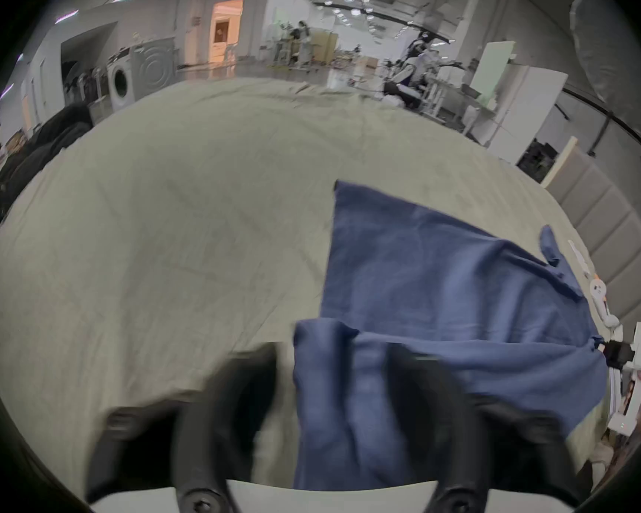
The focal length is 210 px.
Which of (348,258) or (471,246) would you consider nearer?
(348,258)

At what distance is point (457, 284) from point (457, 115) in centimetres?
531.9

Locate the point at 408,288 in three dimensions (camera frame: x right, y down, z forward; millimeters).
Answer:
(70, 26, 158)

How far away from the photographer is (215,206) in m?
0.18

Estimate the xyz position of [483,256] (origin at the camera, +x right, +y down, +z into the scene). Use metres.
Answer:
(0.174, 0.000, 0.182)

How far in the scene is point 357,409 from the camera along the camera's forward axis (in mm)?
98

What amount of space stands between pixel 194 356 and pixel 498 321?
0.815 feet

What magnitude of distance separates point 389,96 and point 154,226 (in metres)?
3.27

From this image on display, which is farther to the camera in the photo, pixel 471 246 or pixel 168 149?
pixel 168 149

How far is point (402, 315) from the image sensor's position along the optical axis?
5.69 inches

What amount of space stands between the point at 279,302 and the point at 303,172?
0.522 feet

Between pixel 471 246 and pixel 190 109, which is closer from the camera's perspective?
pixel 471 246

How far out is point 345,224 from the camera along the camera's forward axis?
0.616 feet

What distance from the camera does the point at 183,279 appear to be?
134 mm

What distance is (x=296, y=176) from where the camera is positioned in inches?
8.97

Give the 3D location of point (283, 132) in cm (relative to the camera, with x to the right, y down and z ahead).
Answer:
(-6.1, -19.6, 29.6)

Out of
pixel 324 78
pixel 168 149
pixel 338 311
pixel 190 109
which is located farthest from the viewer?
pixel 324 78

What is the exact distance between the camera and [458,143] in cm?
51.2

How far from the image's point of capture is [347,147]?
0.30m

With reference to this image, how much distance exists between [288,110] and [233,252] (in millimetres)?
368

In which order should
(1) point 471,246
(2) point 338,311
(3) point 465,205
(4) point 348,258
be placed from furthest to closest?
(3) point 465,205
(1) point 471,246
(4) point 348,258
(2) point 338,311

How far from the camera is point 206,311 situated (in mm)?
125

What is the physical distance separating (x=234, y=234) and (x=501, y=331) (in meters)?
0.25
